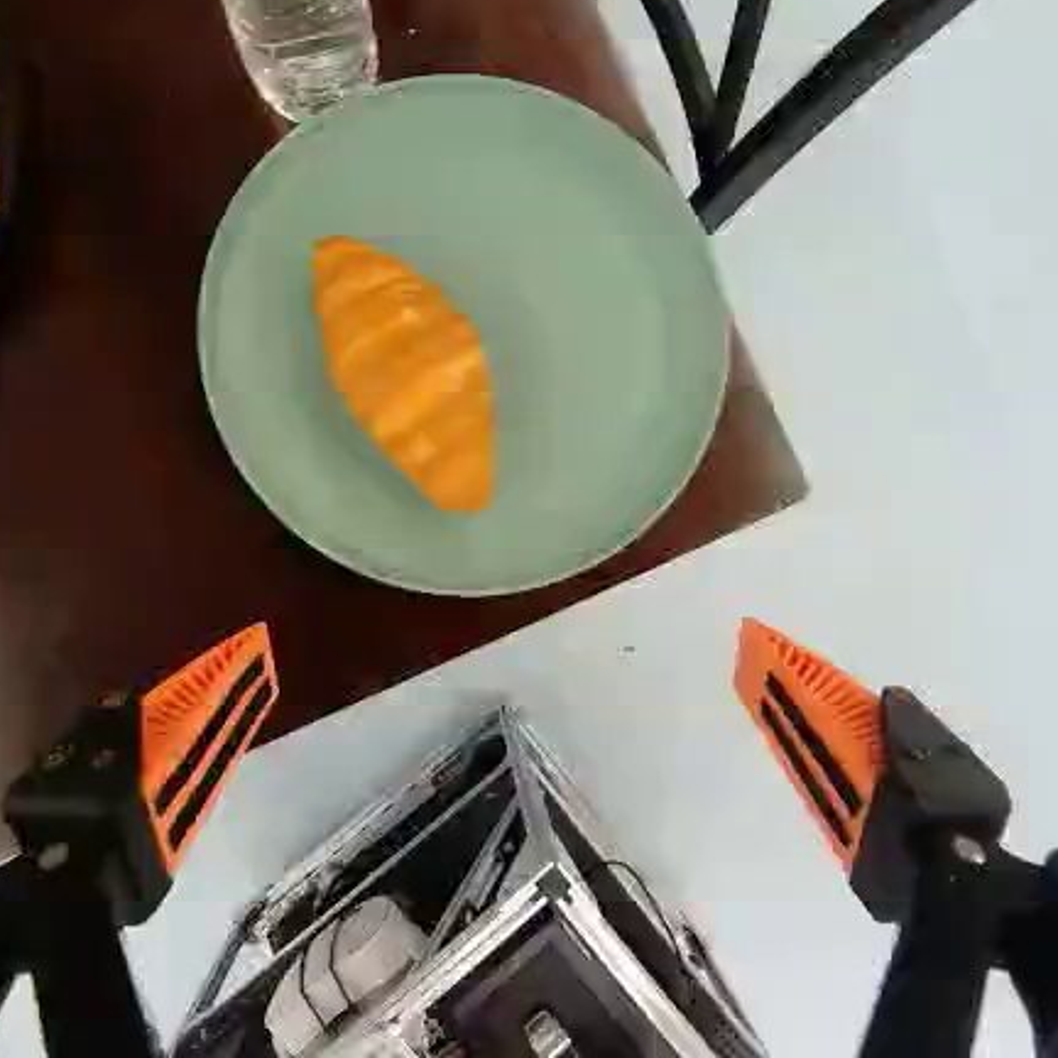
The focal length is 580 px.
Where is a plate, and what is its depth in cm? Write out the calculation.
Position in the image: (615, 432)
Edge pixels: (197, 335), (731, 335)
Apparent size = 731 - 197 = 534 px
Actual size ~ 25.7 cm
Depth = focal length * actual size / apparent size = 580 * 25.7 / 534 = 27.9 cm
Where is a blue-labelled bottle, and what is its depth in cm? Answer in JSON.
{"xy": [302, 15], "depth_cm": 23.6}
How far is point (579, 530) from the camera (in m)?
0.286
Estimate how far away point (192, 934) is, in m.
0.975
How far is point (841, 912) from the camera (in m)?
1.060
